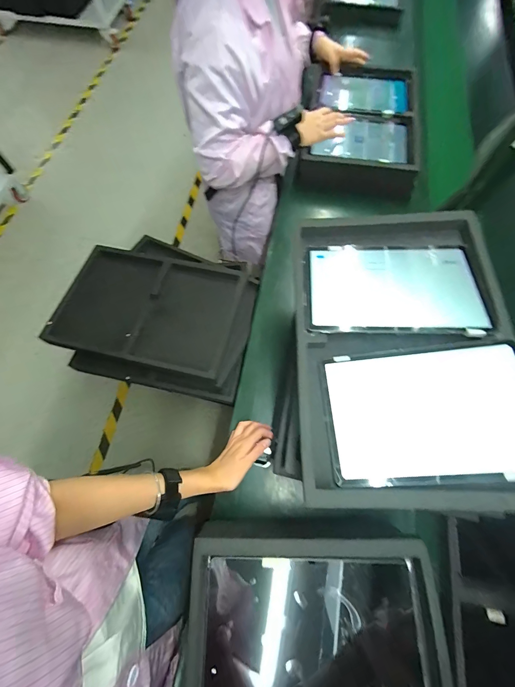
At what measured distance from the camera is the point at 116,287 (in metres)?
0.727

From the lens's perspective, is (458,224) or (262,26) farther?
(262,26)

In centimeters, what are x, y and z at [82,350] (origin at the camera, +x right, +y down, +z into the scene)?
(-40.4, 1.6, 65.8)

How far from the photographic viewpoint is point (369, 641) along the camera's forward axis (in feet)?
1.403

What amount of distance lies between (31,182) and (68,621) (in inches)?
106.02

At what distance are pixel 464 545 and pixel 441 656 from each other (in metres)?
0.237

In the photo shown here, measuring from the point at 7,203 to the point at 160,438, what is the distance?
180.7cm

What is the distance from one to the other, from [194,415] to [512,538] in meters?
1.126

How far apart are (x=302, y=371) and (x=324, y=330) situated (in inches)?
2.61

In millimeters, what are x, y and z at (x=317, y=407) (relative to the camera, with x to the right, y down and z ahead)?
(80, 86, 381)

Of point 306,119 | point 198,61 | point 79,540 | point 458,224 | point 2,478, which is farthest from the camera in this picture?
point 306,119

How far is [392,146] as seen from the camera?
83.2 centimetres

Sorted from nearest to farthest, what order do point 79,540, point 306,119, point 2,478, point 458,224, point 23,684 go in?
point 23,684
point 2,478
point 79,540
point 458,224
point 306,119

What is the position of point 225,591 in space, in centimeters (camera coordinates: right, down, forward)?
(-6.4, 49.6, 57.0)

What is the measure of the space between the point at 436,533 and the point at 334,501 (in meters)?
0.306

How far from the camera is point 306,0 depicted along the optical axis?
1.175 metres

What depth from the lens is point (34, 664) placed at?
18.4 centimetres

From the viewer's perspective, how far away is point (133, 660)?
0.346m

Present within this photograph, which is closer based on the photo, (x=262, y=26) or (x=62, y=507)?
(x=62, y=507)

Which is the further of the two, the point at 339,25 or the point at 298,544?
the point at 339,25

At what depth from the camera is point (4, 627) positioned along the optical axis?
180 millimetres

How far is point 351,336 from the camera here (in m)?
0.425

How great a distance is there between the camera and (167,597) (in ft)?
1.782
